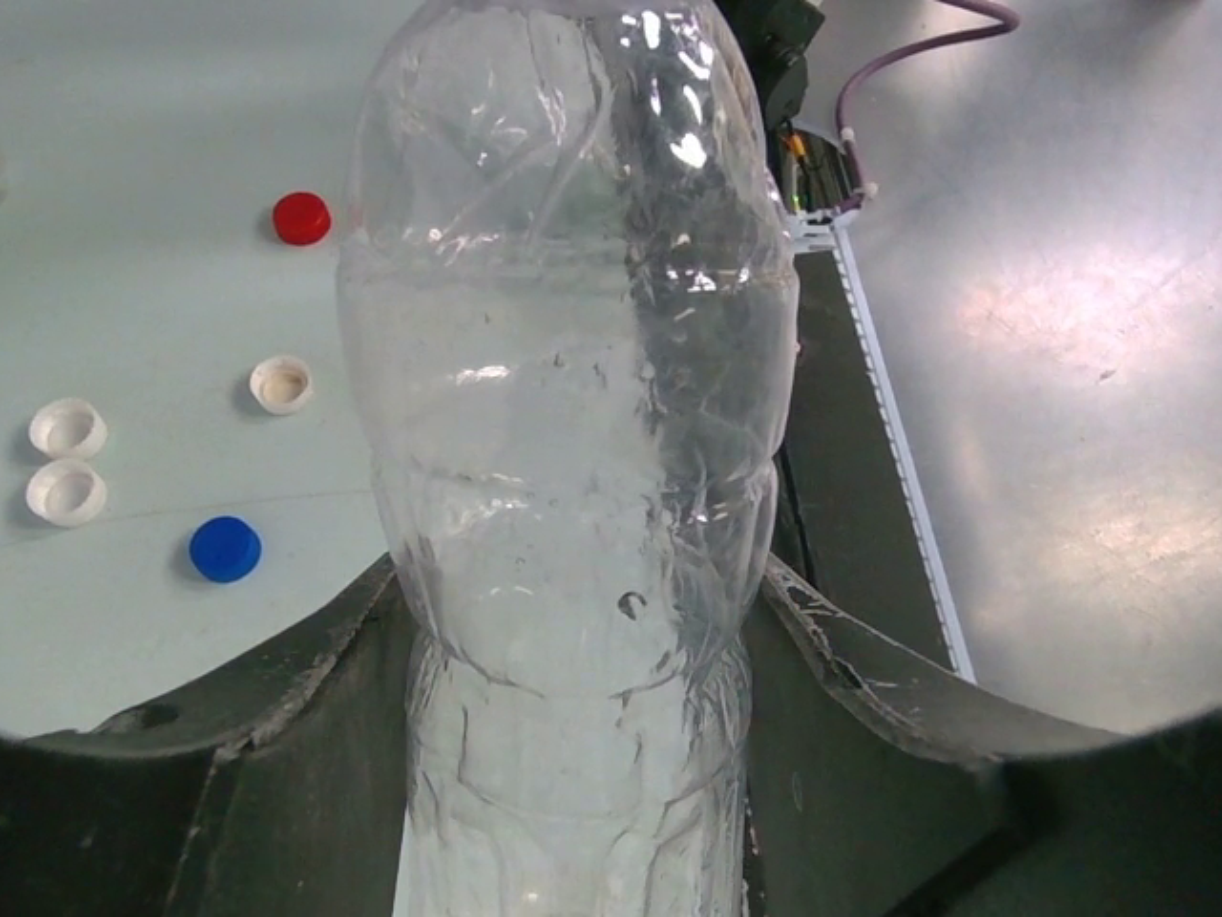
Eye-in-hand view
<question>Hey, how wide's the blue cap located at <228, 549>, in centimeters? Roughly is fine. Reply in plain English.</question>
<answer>For the blue cap located at <228, 549>, the width is 3 cm.</answer>
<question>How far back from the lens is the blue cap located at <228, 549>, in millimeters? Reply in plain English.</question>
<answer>The blue cap located at <228, 549> sits 386 mm from the camera.</answer>
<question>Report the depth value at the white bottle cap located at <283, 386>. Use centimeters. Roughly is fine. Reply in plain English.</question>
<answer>Relative to the camera, the white bottle cap located at <283, 386> sits at a depth of 43 cm.</answer>
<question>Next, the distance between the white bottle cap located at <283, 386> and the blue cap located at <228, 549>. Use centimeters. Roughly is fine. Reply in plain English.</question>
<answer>A string stretched from the white bottle cap located at <283, 386> to the blue cap located at <228, 549> would measure 9 cm.</answer>
